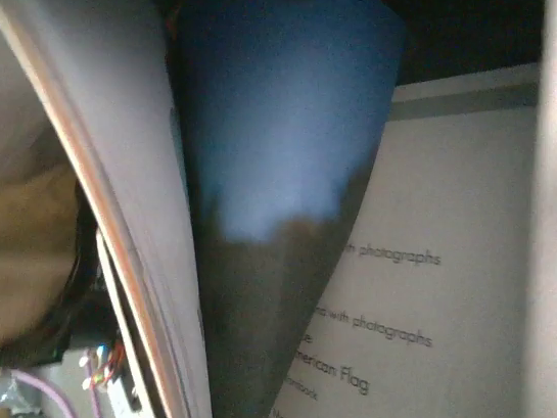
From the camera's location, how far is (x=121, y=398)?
45.7 cm

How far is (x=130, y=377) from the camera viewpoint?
44.5 centimetres

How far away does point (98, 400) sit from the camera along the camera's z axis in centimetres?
49.8

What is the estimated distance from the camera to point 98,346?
1.515ft
